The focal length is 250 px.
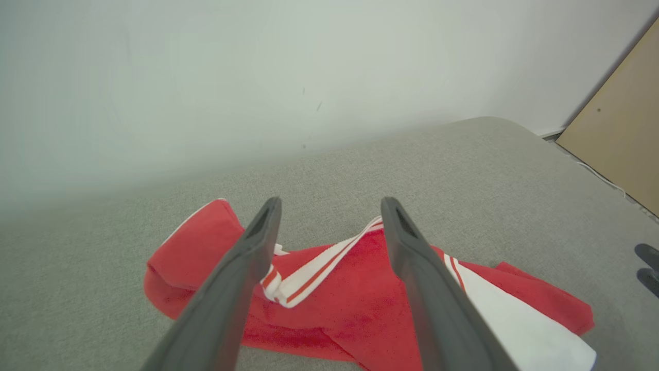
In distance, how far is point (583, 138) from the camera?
37.49 inches

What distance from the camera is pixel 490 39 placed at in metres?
0.53

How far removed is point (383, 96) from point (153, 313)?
489mm

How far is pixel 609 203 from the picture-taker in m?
0.36

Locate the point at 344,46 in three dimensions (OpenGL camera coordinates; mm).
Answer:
(26, 217, -406)

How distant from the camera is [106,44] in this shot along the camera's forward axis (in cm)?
27.9

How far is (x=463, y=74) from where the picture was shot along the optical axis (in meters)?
0.56

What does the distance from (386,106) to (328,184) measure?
28.3 cm

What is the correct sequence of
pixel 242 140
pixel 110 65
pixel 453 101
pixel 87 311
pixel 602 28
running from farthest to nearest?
pixel 602 28 > pixel 453 101 > pixel 242 140 > pixel 110 65 > pixel 87 311

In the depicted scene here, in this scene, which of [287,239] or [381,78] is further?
[381,78]

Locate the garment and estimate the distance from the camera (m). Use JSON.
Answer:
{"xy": [349, 303], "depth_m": 0.200}

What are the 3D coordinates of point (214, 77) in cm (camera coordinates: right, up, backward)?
(-16.3, 14.5, -35.4)

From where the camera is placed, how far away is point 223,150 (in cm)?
43.6

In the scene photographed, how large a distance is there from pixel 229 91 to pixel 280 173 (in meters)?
0.15

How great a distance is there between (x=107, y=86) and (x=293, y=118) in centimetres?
26.1

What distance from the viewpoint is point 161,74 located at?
0.32 m

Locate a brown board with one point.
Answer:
(618, 133)

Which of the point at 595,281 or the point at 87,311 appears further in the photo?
the point at 595,281

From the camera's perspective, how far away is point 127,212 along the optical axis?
28.1 cm
